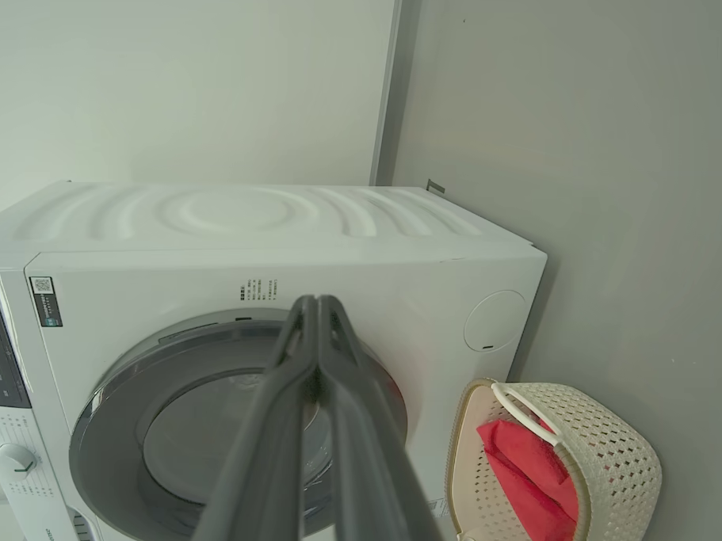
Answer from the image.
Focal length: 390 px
1. What is the depth value of the surface at column 31, row 13?
Roughly 55.2 centimeters
2. Any idea how far the surface at column 714, row 78 is from the surface at column 492, row 262?
Roughly 21.7 centimeters
3. Say which is nearer to the lens: the surface at column 492, row 262 or the surface at column 12, row 155.
The surface at column 492, row 262
4. depth of the surface at column 256, row 73
Roughly 69.4 centimeters
